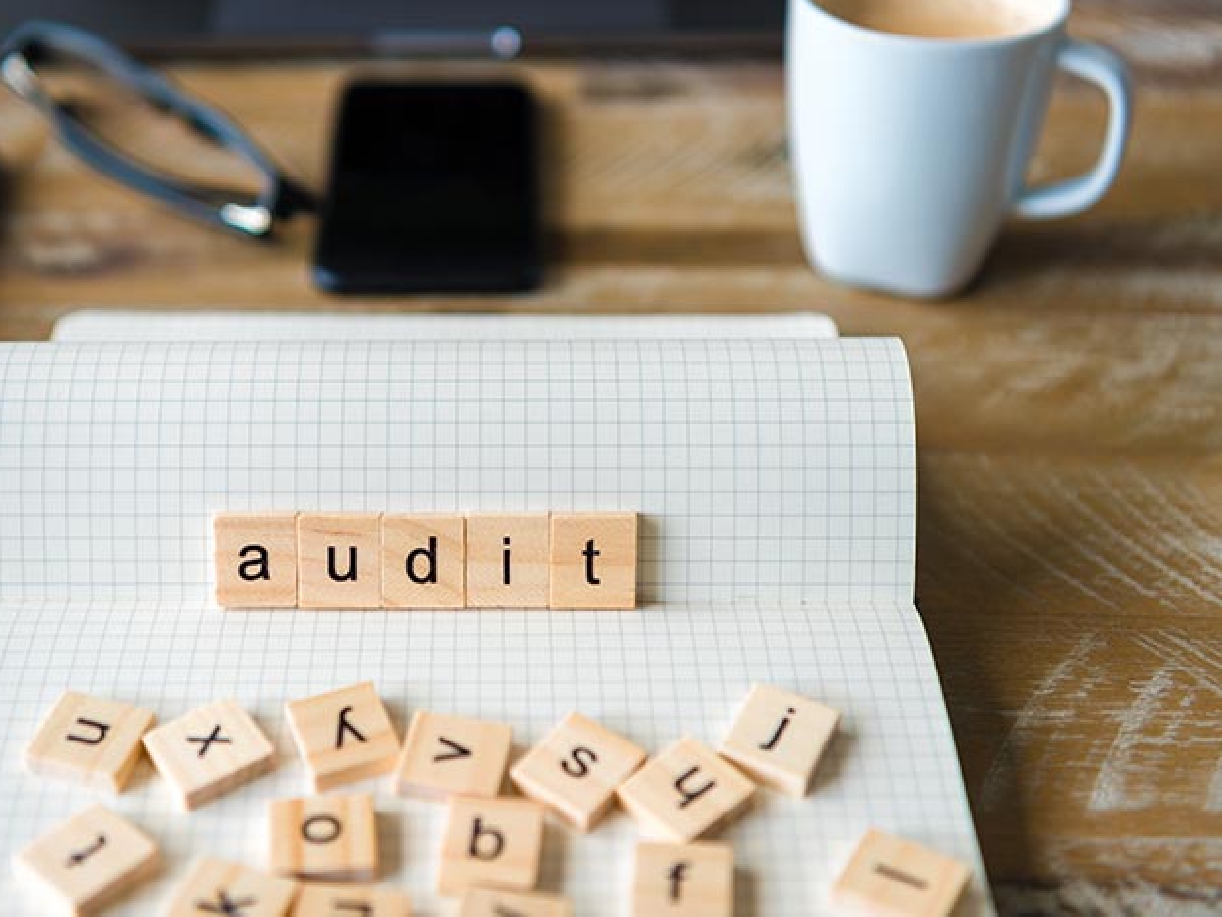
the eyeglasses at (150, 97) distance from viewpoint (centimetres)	79.0
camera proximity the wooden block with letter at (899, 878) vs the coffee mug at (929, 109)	wooden block with letter
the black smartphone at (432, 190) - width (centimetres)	7.8
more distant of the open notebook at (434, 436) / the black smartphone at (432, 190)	black smartphone
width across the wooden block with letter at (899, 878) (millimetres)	16
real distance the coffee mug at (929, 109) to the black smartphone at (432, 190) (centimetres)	15.1
